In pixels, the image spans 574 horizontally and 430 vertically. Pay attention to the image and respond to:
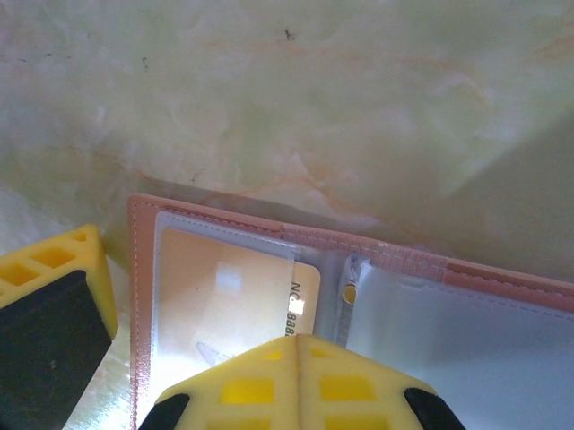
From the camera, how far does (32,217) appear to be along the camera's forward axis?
15.6 cm

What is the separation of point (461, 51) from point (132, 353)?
0.499ft

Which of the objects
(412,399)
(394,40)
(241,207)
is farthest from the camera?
(241,207)

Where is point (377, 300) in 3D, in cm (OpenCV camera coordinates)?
(2.3, 2.3, 9.3)

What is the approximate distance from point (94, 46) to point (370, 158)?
4.27 inches

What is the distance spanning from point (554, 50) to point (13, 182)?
0.20m

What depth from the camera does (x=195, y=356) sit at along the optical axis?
0.12 m

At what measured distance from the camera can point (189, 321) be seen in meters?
0.12

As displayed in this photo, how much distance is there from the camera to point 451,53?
81 millimetres

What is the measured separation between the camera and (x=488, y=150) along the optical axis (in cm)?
8.1

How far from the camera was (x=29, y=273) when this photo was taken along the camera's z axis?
100mm

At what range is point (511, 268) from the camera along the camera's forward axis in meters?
0.08

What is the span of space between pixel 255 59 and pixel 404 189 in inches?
2.21

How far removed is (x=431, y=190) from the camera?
87 mm

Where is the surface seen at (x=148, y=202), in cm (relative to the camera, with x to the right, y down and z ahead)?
(-5.0, -0.5, 12.2)

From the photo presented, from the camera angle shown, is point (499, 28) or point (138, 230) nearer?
point (499, 28)

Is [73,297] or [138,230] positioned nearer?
[73,297]
